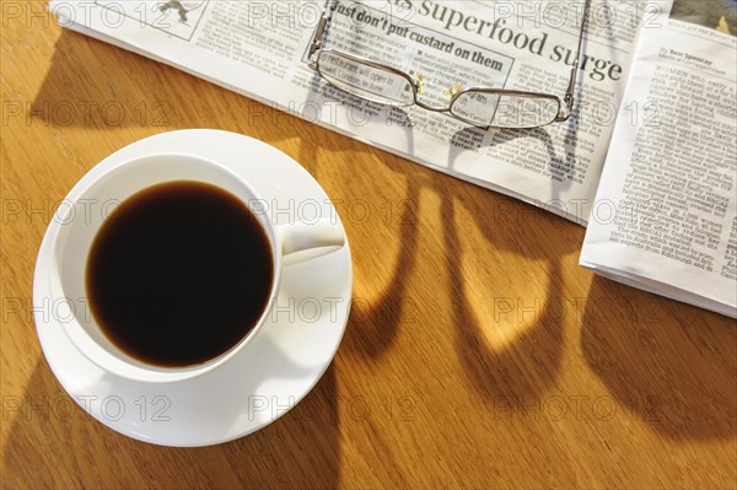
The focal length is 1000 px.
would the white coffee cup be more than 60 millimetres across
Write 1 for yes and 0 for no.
1
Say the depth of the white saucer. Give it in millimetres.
Around 461 millimetres
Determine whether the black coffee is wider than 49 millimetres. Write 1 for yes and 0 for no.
1
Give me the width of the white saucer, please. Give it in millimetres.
Around 143 millimetres
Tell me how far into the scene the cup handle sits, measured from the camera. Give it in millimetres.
Around 418 millimetres
